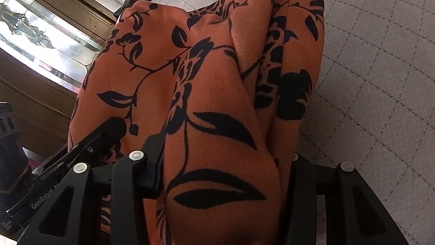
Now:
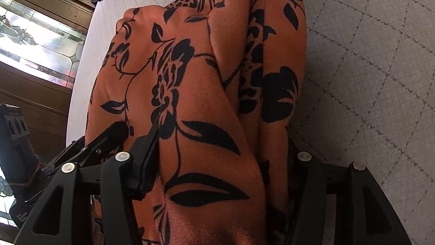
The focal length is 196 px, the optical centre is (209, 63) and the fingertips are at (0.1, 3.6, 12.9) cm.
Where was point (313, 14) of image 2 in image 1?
[337, 48]
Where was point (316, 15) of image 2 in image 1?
[339, 49]
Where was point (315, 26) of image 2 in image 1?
[338, 59]
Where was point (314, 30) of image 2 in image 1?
[337, 62]
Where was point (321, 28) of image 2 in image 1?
[343, 61]
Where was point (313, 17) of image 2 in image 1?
[337, 50]
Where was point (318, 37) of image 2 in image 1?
[341, 68]
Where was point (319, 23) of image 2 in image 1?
[342, 56]
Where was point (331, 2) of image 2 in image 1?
[352, 37]
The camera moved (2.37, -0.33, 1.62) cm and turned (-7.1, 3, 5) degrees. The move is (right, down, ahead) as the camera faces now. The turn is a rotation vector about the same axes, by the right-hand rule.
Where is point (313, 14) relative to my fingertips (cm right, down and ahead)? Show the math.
In image 1: (337, 48)
Lens distortion: too large to triangulate
Depth ≈ 14.4 cm
Right of the camera ≈ 8.7 cm
Down from the camera ≈ -4.1 cm
From the fingertips = (right, down, depth) − fingertips = (8.7, -4.1, 14.4) − (0.1, 3.6, 12.9) = (8.6, -7.7, 1.5) cm
Between the fingers? no
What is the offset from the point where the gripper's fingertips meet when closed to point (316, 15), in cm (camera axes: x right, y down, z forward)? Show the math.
In image 1: (339, 49)
Lens distortion: too large to triangulate
Depth ≈ 14.2 cm
Right of the camera ≈ 8.8 cm
Down from the camera ≈ -4.0 cm
From the fingertips = (right, down, depth) − fingertips = (8.8, -4.0, 14.2) − (0.1, 3.6, 12.9) = (8.7, -7.6, 1.3) cm
Between the fingers? no
